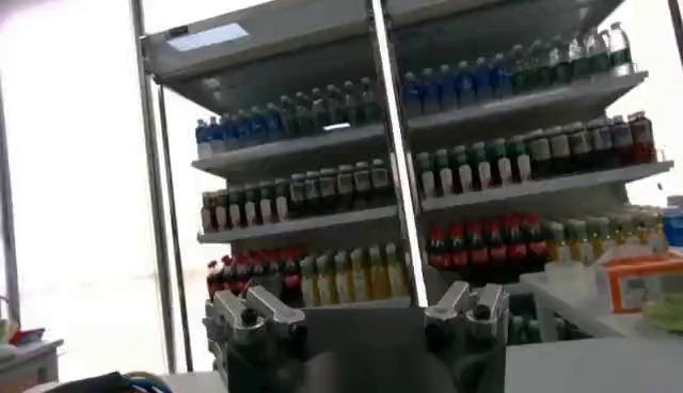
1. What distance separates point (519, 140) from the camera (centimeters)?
Approximately 136.5 centimeters
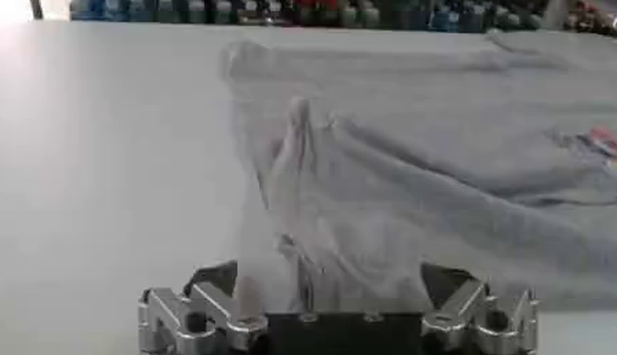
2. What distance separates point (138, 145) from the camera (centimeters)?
Approximately 31.7 centimeters
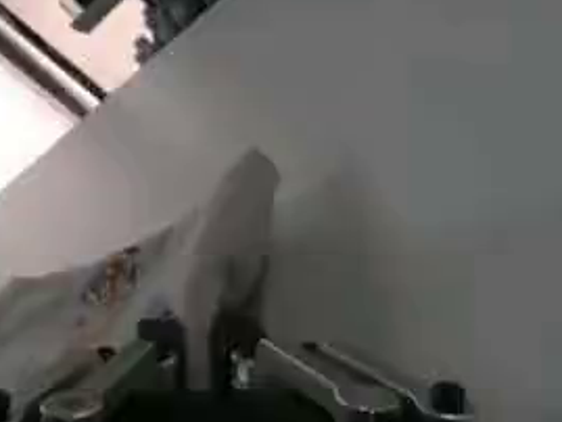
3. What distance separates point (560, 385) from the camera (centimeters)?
Approximately 16.6 centimeters
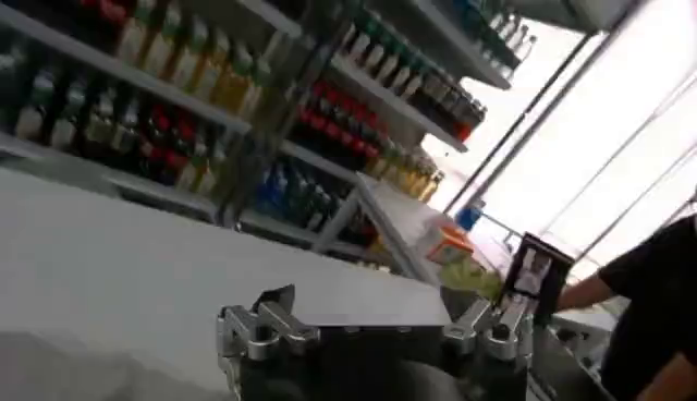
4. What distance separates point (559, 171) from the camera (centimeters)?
Approximately 310.6 centimeters
